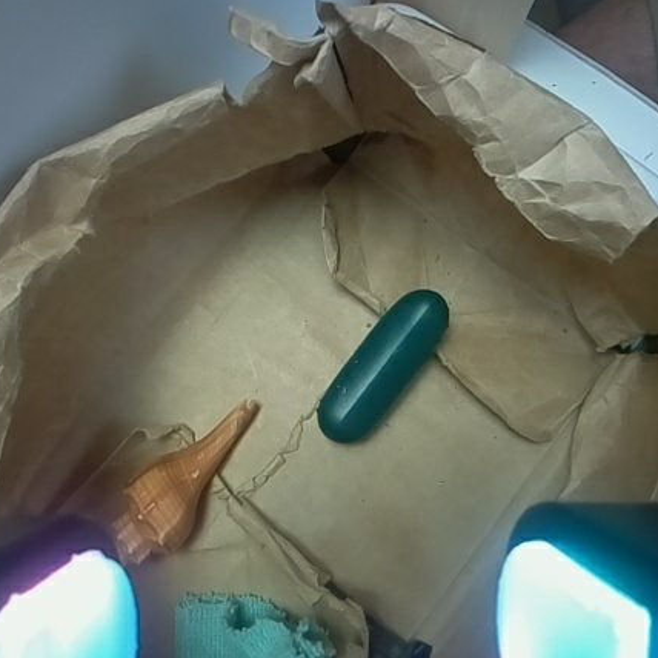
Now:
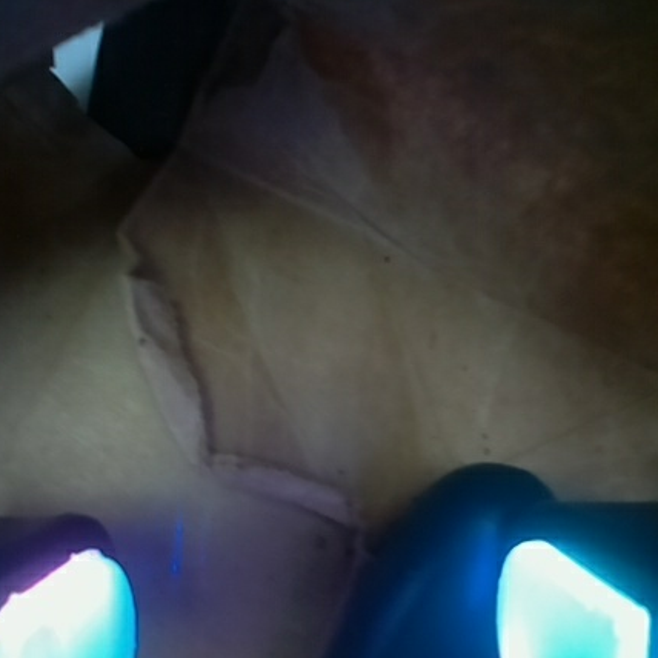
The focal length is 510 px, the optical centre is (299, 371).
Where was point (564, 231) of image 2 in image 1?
[508, 221]
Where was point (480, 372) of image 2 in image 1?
[456, 277]
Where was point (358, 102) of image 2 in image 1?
[423, 153]
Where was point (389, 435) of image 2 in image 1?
[407, 291]
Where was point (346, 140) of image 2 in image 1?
[416, 168]
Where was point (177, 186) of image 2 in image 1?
[345, 176]
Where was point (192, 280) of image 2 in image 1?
[343, 213]
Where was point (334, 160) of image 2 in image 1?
[410, 175]
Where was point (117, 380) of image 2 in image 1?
[306, 246]
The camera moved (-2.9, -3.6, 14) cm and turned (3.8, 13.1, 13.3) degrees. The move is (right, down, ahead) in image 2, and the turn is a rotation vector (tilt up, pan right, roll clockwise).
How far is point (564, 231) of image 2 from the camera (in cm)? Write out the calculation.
Same point in image 1: (508, 221)
Lens distortion: too large to triangulate
Depth ≈ 9.8 cm
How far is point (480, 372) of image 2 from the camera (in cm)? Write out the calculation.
Same point in image 1: (456, 277)
Lens distortion: small
Without the rotation = (456, 277) rotated by (-3.8, -13.1, -13.3) degrees = (314, 296)
Disparity in x = 314 − 480 = -166 px
Pixels from centre = 314 − 299 = 15 px
Depth = (focal length × move right − pixels from centre × move ahead) / disparity = (510 × (-2.9) − 15 × 14) / (-166) = (-1479 − 210) / (-166) = -1689 / (-166) = 10.2 cm
